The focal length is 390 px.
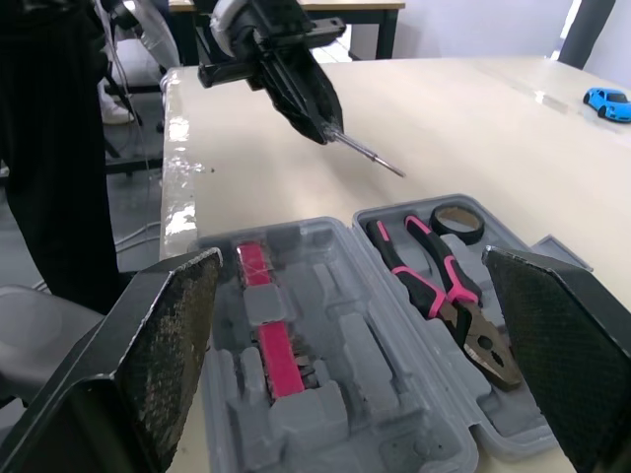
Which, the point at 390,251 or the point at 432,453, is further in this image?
the point at 390,251

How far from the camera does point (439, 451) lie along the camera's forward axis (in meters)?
0.181

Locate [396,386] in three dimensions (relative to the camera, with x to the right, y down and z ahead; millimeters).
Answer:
(44, 83, 208)

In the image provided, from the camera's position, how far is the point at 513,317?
0.291 feet

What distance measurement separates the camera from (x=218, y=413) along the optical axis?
18.8cm

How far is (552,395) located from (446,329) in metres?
0.162

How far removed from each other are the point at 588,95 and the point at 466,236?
1.532 ft

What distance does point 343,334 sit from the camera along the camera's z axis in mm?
230

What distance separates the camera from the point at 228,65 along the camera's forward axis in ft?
0.877

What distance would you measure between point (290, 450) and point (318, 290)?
10.4 cm

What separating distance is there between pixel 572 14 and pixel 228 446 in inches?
37.64

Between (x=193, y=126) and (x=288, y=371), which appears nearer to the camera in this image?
(x=288, y=371)

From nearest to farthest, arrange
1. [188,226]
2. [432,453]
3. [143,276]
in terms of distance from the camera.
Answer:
[143,276] < [432,453] < [188,226]

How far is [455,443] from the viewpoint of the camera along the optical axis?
181 millimetres

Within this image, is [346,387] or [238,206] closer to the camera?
[346,387]

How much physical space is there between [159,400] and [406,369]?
17.1cm

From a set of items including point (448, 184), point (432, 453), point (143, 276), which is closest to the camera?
point (143, 276)

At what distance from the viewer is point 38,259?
872 millimetres

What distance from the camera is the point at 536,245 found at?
0.931 feet

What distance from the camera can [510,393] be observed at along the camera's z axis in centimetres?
20.5

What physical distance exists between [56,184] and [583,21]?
110.2 centimetres

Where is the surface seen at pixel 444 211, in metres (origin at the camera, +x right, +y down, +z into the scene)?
(0.105, -0.017, 0.313)

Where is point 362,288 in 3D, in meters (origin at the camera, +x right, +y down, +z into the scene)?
(0.032, 0.037, 0.258)
